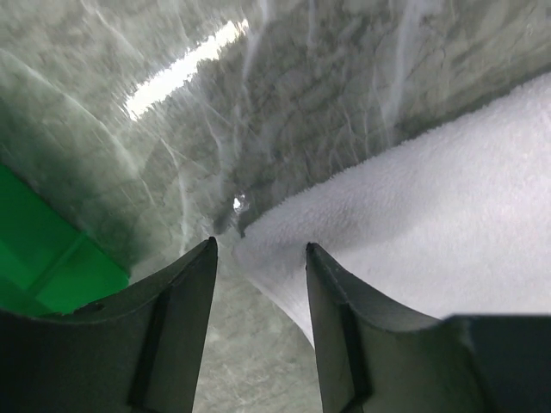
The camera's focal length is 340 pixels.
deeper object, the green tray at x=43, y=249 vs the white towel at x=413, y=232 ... white towel
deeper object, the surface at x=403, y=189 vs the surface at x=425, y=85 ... surface at x=403, y=189
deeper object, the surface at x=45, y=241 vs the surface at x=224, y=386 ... surface at x=224, y=386
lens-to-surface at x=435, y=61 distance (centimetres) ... 12.1
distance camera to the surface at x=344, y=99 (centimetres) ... 12.8
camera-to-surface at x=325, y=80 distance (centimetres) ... 12.4
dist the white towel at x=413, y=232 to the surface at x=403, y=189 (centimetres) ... 2.3
